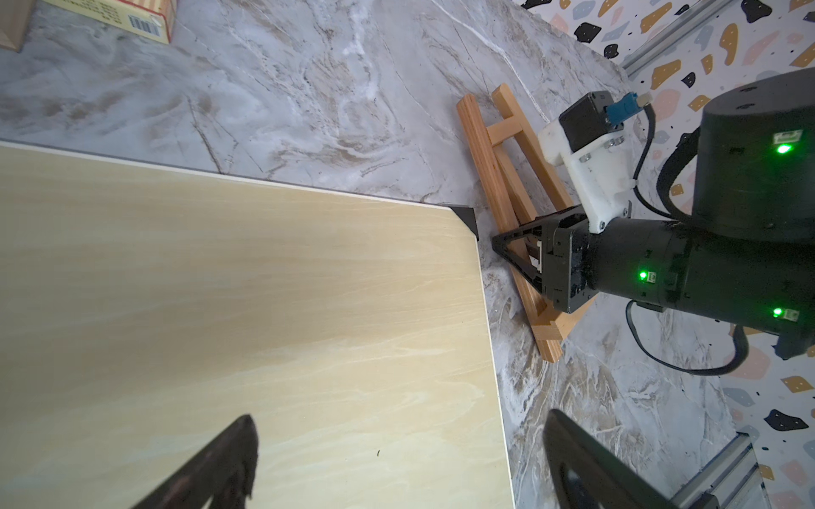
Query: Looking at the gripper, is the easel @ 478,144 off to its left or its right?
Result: I'd say right.
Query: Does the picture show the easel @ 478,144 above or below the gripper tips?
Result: The easel @ 478,144 appears above the gripper tips in the picture.
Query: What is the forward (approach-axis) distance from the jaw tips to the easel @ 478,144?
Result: Around 10.0 inches forward.
